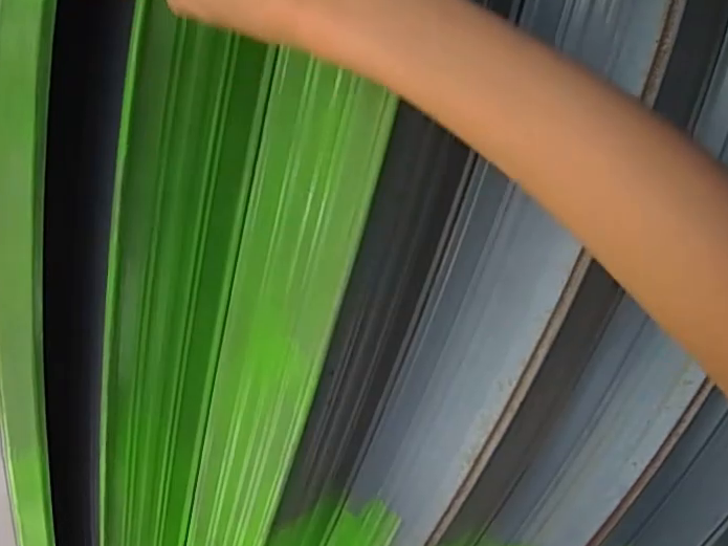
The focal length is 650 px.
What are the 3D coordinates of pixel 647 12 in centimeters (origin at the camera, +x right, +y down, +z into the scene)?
(18.5, -16.1, 35.8)

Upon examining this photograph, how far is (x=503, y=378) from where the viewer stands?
493 mm

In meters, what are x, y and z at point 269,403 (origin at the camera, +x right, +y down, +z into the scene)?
(-0.078, 0.109, 0.528)

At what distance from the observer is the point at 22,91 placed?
326 millimetres

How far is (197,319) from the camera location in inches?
20.62

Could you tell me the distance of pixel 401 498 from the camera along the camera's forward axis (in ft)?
1.94

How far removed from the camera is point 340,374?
1.635 feet

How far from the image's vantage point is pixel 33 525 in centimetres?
52.6

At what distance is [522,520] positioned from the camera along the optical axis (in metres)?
0.64

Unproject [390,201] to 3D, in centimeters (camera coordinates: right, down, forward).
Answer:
(1.7, -4.7, 42.2)

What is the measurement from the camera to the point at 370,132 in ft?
1.31

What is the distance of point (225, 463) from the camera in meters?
0.59

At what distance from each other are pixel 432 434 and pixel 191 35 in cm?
37.9

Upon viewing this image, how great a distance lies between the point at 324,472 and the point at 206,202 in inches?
10.85

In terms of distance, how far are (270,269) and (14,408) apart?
9.17 inches
